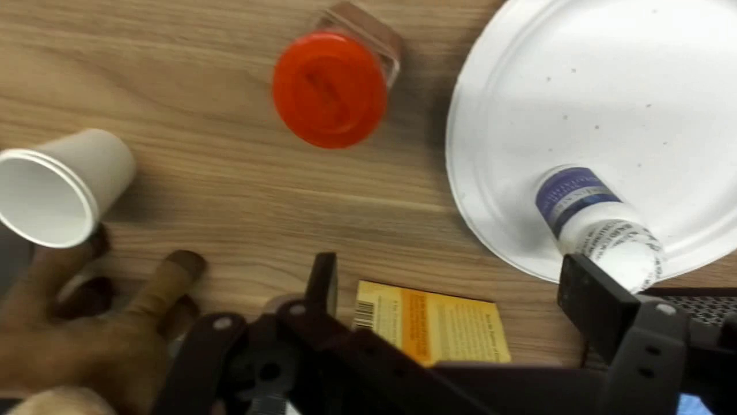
Which is at a greater distance from the camera, the spot at (589, 389) or the spot at (427, 123)? the spot at (427, 123)
So how far away from us is the spot at (642, 143) in this picture? Answer in centimeters. approx. 26.7cm
How far is the spot at (692, 330) from me, looking through this camera? Answer in centimeters. approx. 11.3cm
Please report the distance between the lens and the spot at (304, 185). Answer in centimeters. approx. 30.3cm
How far apart are the spot at (427, 123) and the spot at (642, 143) in real space, point to point? Answer in centimeters. approx. 13.6cm
